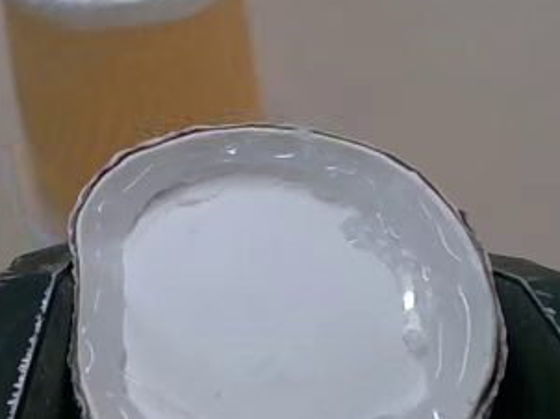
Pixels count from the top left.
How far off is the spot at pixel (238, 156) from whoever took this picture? The depth is 0.100 m.
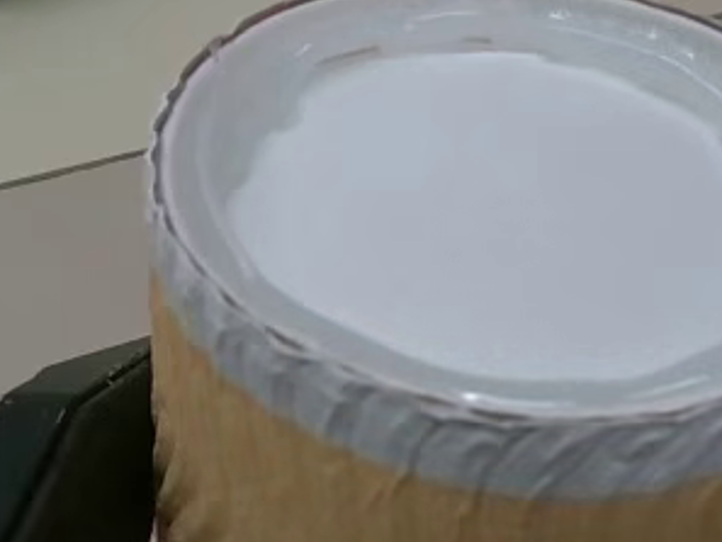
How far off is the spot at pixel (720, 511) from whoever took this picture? The depth is 0.063 m.
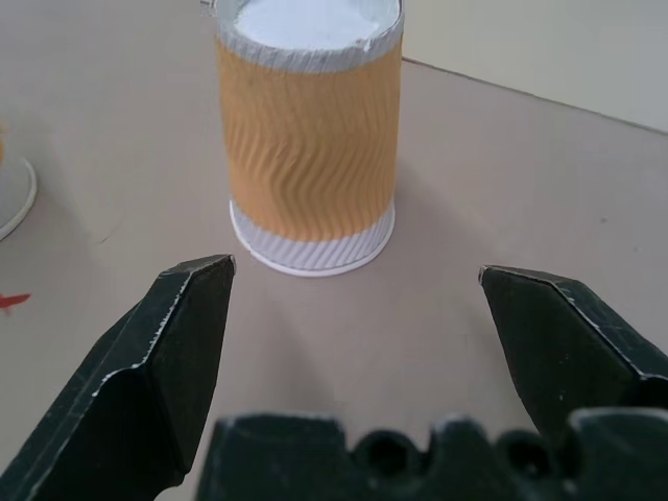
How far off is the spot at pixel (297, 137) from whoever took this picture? The depth is 0.122 m.
